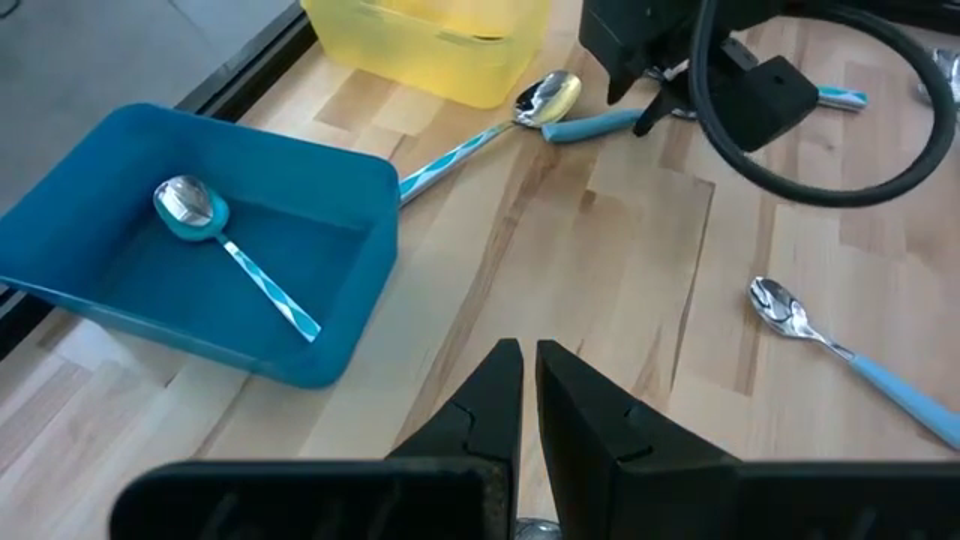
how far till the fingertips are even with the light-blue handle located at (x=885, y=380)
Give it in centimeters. Around 13.9 centimeters
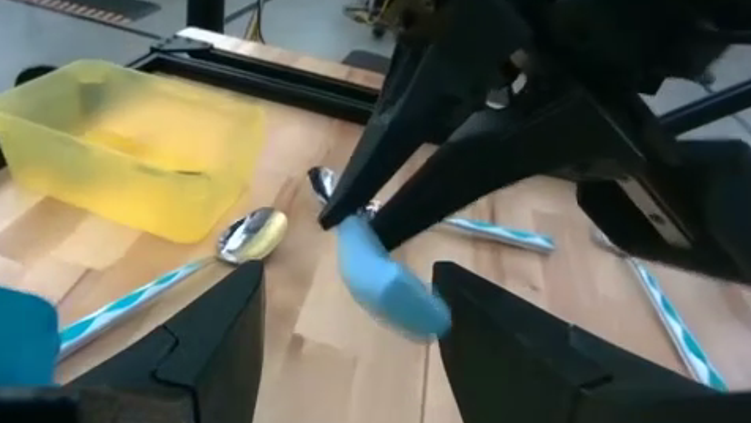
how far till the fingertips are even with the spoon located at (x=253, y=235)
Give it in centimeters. Around 24.1 centimeters
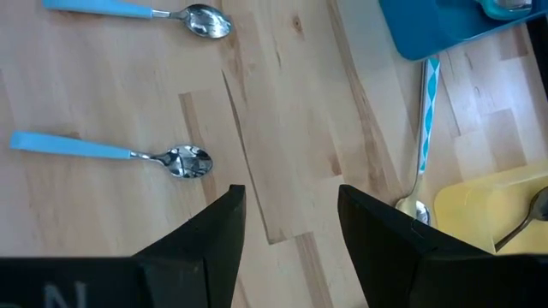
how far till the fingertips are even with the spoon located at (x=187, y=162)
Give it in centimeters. Around 12.2 centimeters
